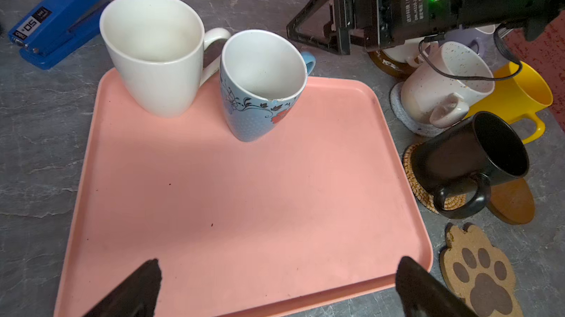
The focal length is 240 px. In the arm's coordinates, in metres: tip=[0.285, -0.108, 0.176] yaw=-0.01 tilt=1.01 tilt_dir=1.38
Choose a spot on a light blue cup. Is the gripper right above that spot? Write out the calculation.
Light blue cup: at (260, 86)
Where the gripper would land: (228, 278)
Offset right in the image ≈ 0.013 m
Offset up in the image ≈ 0.180 m
Image right, in the arm's axes = (cos(yaw), sin(yaw)) = (cos(-0.01), sin(-0.01)) = (1.000, -0.010)
Image up, in the arm's axes = (-sin(yaw), cos(yaw)) = (0.010, 1.000)
Move = offset right × image right + offset up × image up = 0.013 × (1.000, -0.010) + 0.180 × (0.010, 1.000) = (0.015, 0.180) m
Goal = tip + move = (0.285, -0.108) + (0.015, 0.180) = (0.300, 0.072) m
Distance to move = √(0.015² + 0.180²) = 0.181 m
Lined up (within 0.02 m)? 0.181 ≥ 0.02, so no
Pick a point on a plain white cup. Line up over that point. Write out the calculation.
Plain white cup: at (154, 53)
Where the gripper would land: (228, 278)
Offset right in the image ≈ -0.105 m
Offset up in the image ≈ 0.202 m
Image right, in the arm's axes = (cos(yaw), sin(yaw)) = (cos(-0.01), sin(-0.01)) = (1.000, -0.010)
Image up, in the arm's axes = (-sin(yaw), cos(yaw)) = (0.010, 1.000)
Move = offset right × image right + offset up × image up = -0.105 × (1.000, -0.010) + 0.202 × (0.010, 1.000) = (-0.103, 0.203) m
Goal = tip + move = (0.285, -0.108) + (-0.103, 0.203) = (0.182, 0.095) m
Distance to move = √((-0.103)² + 0.203²) = 0.228 m
Already lined up (within 0.02 m)? 0.228 ≥ 0.02, so no
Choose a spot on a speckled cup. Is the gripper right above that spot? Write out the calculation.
Speckled cup: at (445, 86)
Where the gripper would land: (228, 278)
Offset right in the image ≈ 0.267 m
Offset up in the image ≈ 0.214 m
Image right, in the arm's axes = (cos(yaw), sin(yaw)) = (cos(-0.01), sin(-0.01)) = (1.000, -0.010)
Image up, in the arm's axes = (-sin(yaw), cos(yaw)) = (0.010, 1.000)
Move = offset right × image right + offset up × image up = 0.267 × (1.000, -0.010) + 0.214 × (0.010, 1.000) = (0.269, 0.211) m
Goal = tip + move = (0.285, -0.108) + (0.269, 0.211) = (0.554, 0.103) m
Distance to move = √(0.269² + 0.211²) = 0.342 m
Lined up (within 0.02 m)? 0.342 ≥ 0.02, so no
